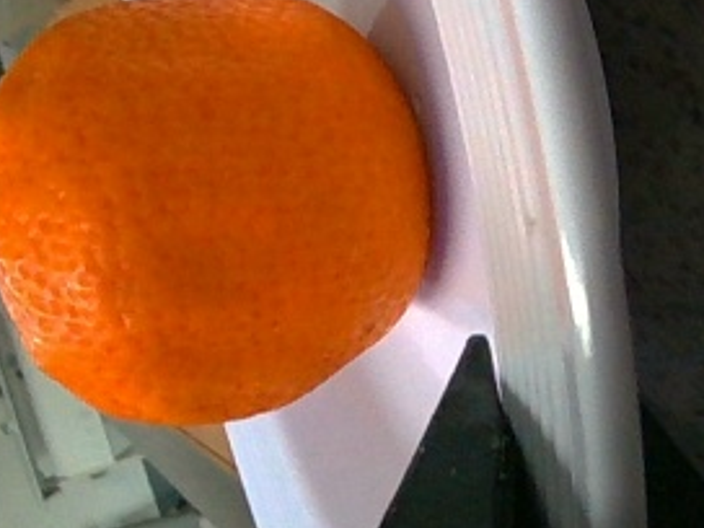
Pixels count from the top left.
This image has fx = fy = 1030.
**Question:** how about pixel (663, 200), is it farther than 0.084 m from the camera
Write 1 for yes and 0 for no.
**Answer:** 1

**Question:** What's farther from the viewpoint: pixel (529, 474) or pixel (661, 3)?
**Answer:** Pixel (661, 3).

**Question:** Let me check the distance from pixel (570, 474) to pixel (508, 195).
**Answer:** 0.020 m.

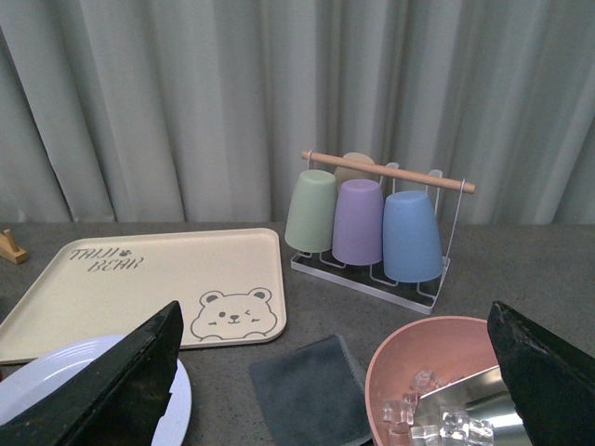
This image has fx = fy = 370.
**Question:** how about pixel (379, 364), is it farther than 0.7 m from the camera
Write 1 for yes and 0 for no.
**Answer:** 0

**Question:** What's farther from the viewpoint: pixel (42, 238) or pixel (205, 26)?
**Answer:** Pixel (42, 238).

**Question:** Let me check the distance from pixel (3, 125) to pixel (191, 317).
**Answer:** 0.487 m.

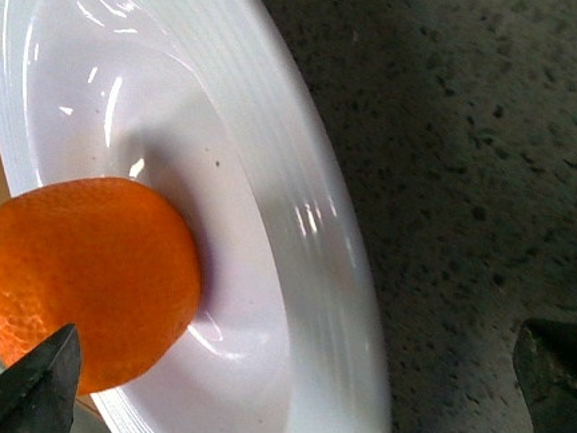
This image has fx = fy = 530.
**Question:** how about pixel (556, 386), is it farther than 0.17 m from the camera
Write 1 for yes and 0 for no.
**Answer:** 0

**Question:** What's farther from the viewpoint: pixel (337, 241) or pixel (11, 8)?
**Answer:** Pixel (11, 8).

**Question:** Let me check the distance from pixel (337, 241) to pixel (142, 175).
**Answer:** 0.120 m.

